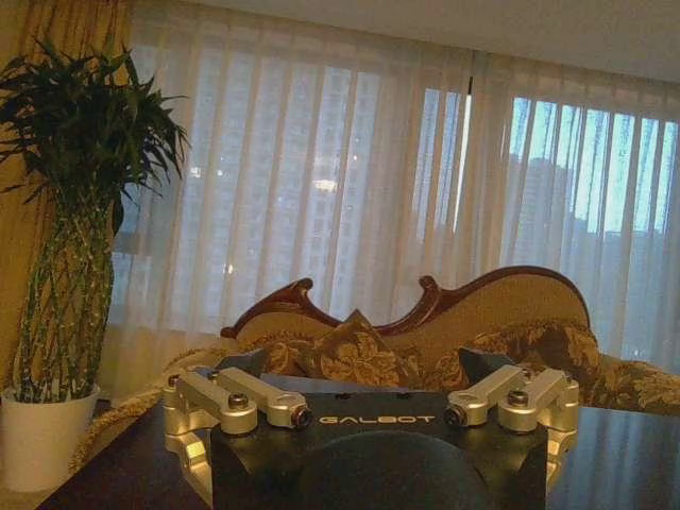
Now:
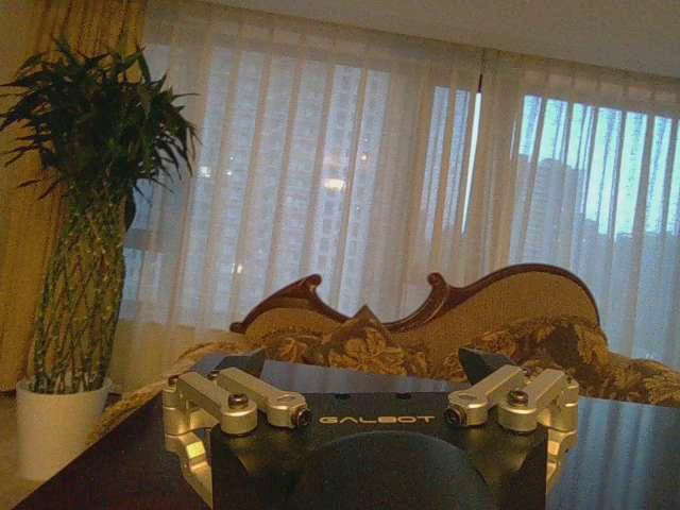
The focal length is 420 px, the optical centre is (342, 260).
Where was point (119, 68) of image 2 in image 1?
[105, 71]
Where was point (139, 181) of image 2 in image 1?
[127, 185]
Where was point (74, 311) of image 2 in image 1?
[61, 318]
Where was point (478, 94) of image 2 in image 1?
[468, 95]
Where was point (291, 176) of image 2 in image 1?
[282, 179]
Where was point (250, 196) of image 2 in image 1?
[240, 198]
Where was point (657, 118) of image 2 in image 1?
[644, 120]
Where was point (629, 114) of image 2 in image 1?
[617, 116]
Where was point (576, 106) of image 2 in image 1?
[565, 108]
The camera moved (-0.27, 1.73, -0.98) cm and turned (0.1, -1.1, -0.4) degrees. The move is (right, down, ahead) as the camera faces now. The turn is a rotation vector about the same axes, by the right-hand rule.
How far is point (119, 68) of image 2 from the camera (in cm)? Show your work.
Same point in image 1: (105, 71)
Lens distortion: small
With the camera's turn undone = (105, 71) rotated by (-0.1, 1.1, 0.4) degrees = (117, 72)
Disparity in y = 72 - 68 = 4 px, too small to triangulate
Depth by eye: about 160.5 cm
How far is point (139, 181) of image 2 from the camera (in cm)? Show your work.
Same point in image 1: (127, 185)
Lens distortion: small
With the camera's turn undone = (127, 185) rotated by (-0.1, 1.1, 0.4) degrees = (138, 185)
Disparity in y = 185 - 181 = 4 px, too small to triangulate
Depth by eye: about 245.0 cm
